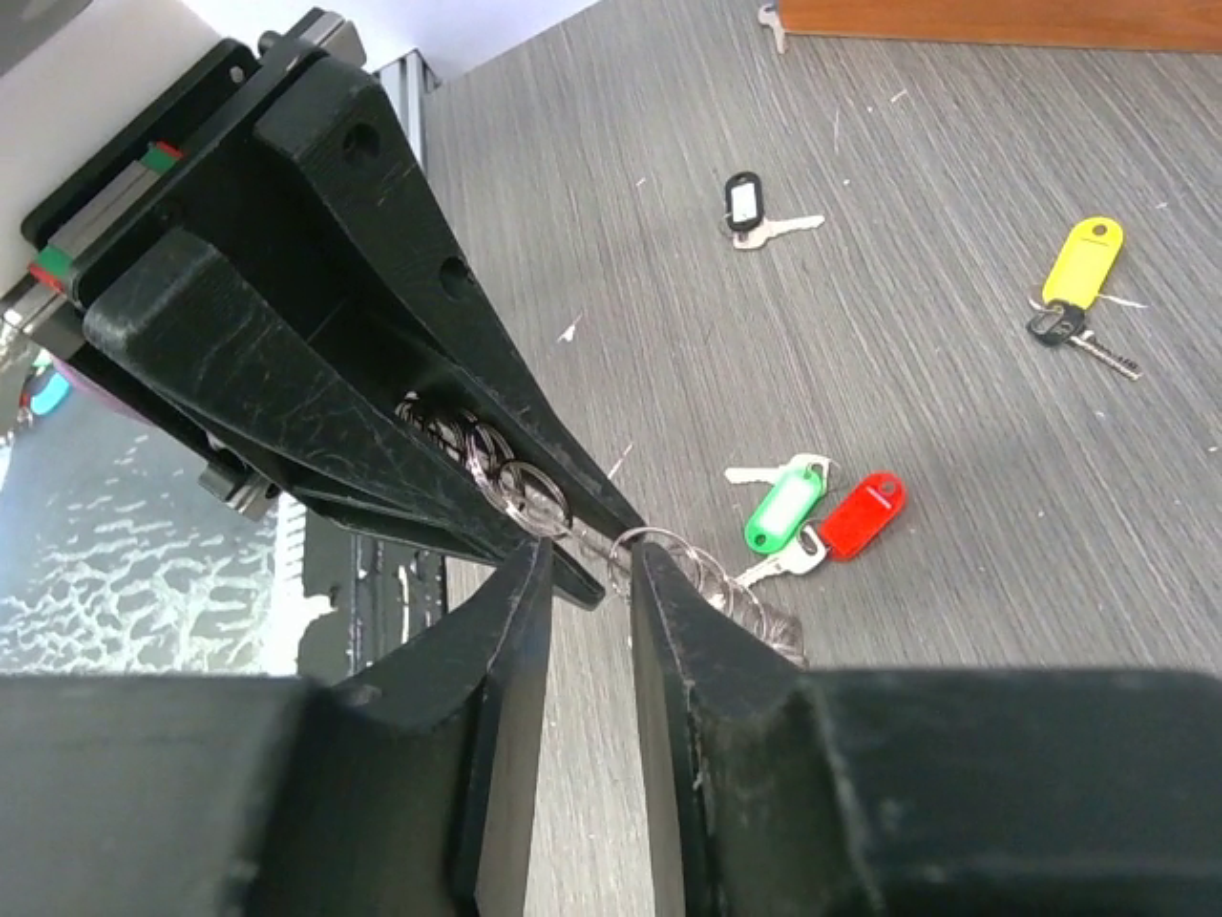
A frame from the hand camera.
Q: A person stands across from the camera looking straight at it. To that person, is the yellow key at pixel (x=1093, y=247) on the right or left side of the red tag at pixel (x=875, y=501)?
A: Left
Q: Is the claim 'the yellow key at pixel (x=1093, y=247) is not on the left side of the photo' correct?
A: Yes
